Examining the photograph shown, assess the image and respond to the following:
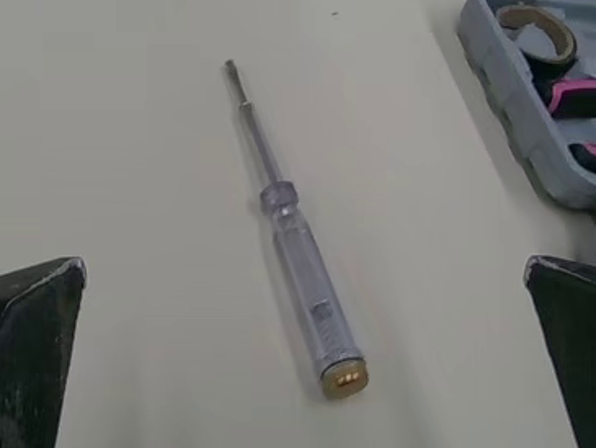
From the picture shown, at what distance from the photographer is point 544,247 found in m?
0.230

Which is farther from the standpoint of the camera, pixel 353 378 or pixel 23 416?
pixel 353 378

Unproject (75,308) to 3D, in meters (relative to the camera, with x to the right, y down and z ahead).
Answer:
(-0.034, 0.013, 0.096)

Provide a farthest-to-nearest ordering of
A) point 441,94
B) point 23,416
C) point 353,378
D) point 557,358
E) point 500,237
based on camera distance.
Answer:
point 441,94, point 500,237, point 353,378, point 557,358, point 23,416

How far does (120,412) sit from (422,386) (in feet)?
0.281

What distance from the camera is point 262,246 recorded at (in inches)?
7.88

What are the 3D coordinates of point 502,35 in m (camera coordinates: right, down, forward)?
(0.085, -0.079, 0.274)

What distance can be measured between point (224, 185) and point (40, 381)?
0.135 m

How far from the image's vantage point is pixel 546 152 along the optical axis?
0.243 m

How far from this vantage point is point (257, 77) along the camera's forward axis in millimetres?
243

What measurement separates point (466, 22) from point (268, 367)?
0.623ft

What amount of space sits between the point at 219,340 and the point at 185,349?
1.0 centimetres

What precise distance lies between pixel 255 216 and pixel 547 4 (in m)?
0.196

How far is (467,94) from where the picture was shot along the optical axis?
27.0 cm

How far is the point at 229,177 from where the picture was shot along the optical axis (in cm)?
21.2

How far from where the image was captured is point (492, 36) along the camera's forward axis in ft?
0.904

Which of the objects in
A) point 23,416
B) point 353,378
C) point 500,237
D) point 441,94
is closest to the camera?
point 23,416

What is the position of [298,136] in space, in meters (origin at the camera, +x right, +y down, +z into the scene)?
(0.000, -0.031, 0.231)

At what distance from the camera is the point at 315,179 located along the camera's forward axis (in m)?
0.221

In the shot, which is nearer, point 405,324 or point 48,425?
point 48,425

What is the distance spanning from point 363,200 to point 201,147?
0.189ft

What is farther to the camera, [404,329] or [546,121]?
[546,121]

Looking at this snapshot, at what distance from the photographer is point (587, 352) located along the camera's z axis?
8.8cm
